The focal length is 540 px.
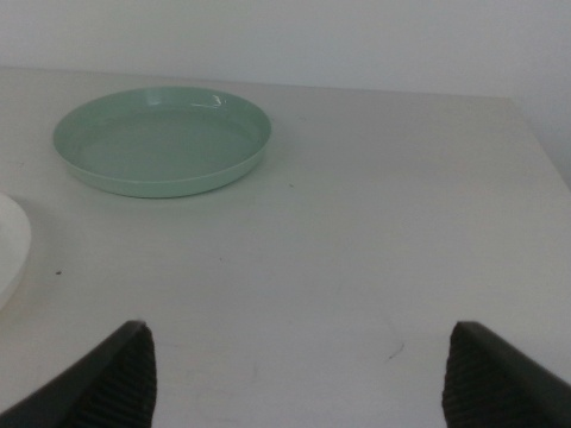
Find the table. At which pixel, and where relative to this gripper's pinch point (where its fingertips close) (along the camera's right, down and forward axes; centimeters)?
[395,238], offset (7.4, -1.4, 26.6)

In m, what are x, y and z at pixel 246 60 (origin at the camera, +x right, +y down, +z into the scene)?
(-0.043, -0.172, 0.601)

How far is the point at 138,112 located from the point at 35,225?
0.184 metres

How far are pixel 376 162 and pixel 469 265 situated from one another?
14.3 centimetres

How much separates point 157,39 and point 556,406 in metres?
0.586

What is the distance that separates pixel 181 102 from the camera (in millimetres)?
534

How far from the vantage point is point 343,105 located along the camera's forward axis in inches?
22.62

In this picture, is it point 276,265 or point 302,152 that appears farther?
point 302,152

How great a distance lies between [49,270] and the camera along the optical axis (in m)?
0.340

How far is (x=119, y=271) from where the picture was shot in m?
0.343

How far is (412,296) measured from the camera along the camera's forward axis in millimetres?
337

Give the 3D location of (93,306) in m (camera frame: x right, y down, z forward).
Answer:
(-0.114, 0.055, 0.318)

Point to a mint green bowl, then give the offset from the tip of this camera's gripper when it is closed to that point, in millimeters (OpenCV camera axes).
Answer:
[163, 140], offset (-115, -97, 366)

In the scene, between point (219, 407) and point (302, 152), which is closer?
point (219, 407)

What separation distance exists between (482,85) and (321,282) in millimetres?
374

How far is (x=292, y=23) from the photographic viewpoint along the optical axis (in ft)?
1.888

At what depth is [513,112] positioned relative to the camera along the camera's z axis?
1.902 ft

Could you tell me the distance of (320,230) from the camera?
389 mm

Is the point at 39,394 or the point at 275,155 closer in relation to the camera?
the point at 39,394
